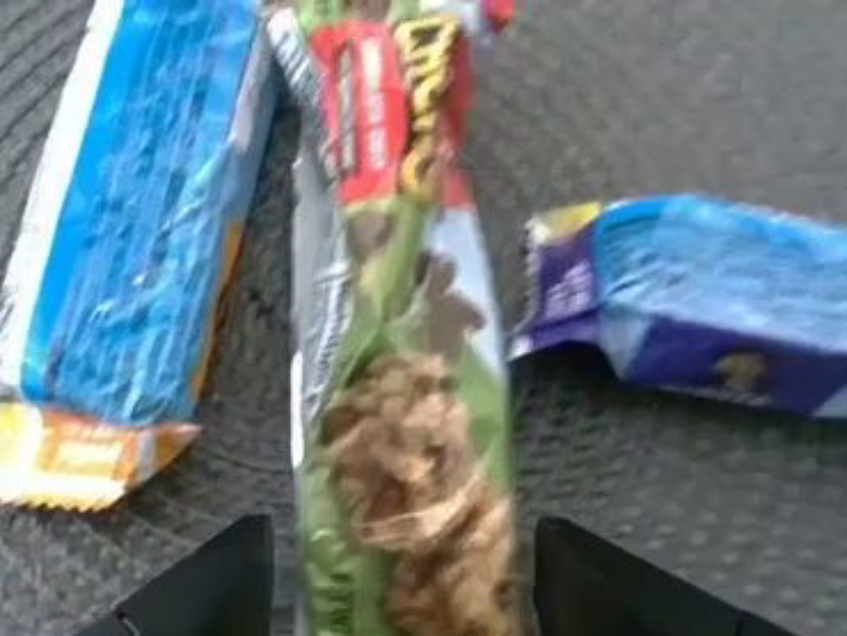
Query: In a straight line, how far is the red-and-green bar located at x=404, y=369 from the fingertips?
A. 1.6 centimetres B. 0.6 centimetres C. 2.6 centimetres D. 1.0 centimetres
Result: C
